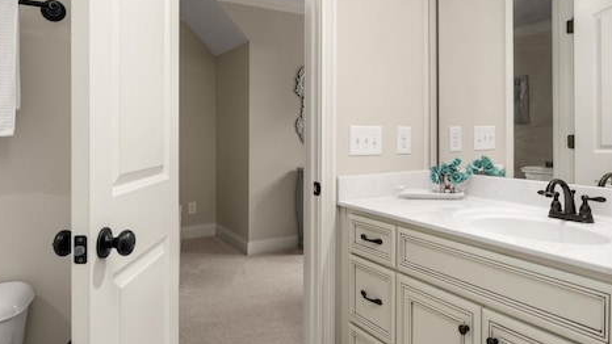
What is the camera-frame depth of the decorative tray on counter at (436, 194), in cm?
183.3
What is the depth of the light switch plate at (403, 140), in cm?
204.5
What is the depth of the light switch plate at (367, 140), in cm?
190.3
